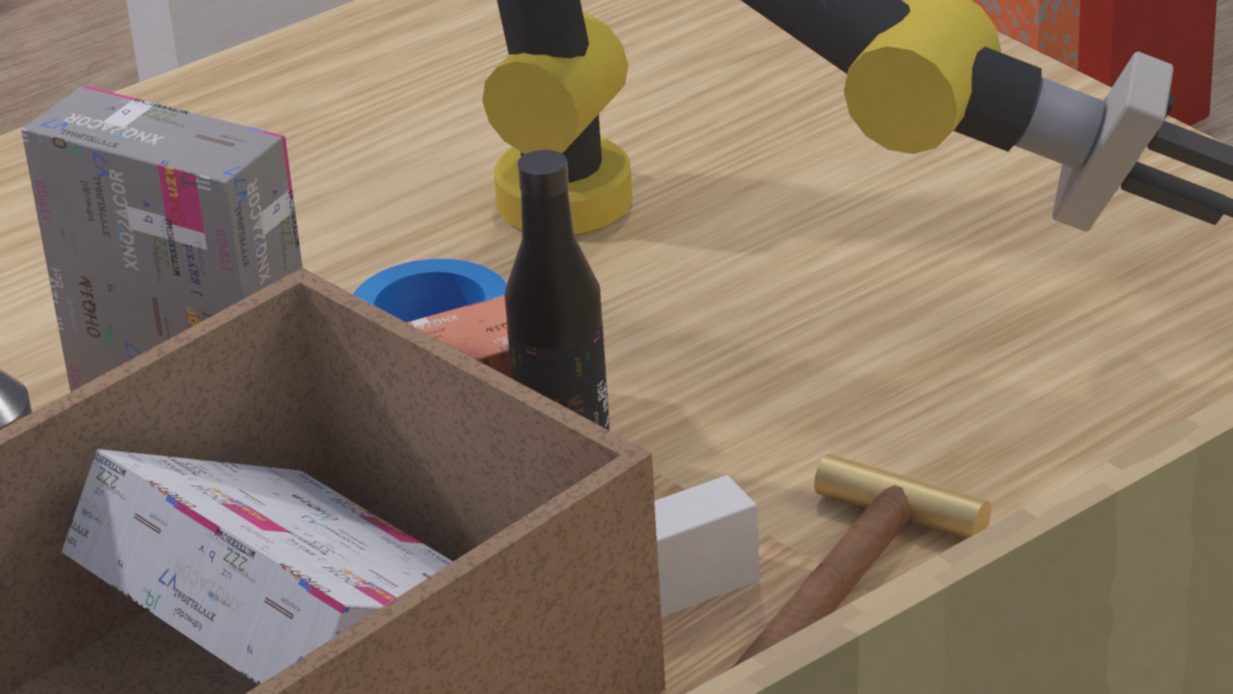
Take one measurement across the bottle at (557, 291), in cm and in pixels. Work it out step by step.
Physical span ≈ 5.9 cm
Opposite edges: (505, 295), (600, 288)
Apparent span = √((600 − 505)² + (295 − 288)²) = 95 px
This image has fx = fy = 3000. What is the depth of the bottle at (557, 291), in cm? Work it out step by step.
Depth = focal length × physical span ÷ apparent span = 3000 × 5.9 ÷ 95 = 186.3 cm
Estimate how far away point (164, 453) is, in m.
1.799
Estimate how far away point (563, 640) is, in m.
1.666
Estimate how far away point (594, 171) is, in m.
2.190
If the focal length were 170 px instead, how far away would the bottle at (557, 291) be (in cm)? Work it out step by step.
Depth = focal length × physical span ÷ apparent span = 170 × 5.9 ÷ 95 = 10.6 cm
